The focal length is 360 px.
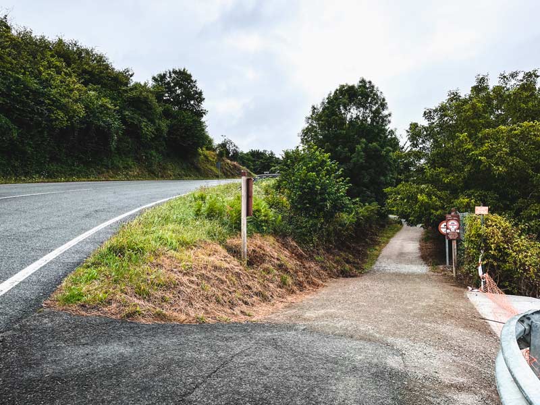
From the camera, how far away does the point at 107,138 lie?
24.7m

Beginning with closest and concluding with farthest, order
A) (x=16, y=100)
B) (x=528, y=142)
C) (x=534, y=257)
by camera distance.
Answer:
(x=534, y=257) < (x=528, y=142) < (x=16, y=100)

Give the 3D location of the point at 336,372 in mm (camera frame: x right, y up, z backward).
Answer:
(611, -1559, -3312)

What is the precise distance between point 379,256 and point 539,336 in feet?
70.8

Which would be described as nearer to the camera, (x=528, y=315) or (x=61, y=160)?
(x=528, y=315)

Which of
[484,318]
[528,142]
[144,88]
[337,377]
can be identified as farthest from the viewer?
[144,88]

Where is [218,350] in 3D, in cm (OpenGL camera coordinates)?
(-52, -150, -365)

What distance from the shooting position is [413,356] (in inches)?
155

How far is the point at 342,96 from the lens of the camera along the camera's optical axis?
29.7 m

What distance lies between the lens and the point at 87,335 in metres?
3.75

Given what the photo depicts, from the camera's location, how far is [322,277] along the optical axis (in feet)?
38.9

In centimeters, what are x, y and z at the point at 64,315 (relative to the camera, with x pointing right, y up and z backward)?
(-234, -129, -411)

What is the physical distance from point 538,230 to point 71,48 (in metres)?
34.1

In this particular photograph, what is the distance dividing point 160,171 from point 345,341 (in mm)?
29268

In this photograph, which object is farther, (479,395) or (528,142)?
(528,142)

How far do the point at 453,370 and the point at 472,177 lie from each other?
15.7m

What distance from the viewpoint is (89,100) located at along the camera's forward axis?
23438mm

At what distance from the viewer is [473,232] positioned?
1094 centimetres

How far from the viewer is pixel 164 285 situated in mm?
5410

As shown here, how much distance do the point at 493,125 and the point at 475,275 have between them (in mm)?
10235

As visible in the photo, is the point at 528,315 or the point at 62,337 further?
the point at 62,337

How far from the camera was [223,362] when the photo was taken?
337 centimetres

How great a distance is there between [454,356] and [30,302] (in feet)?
16.3
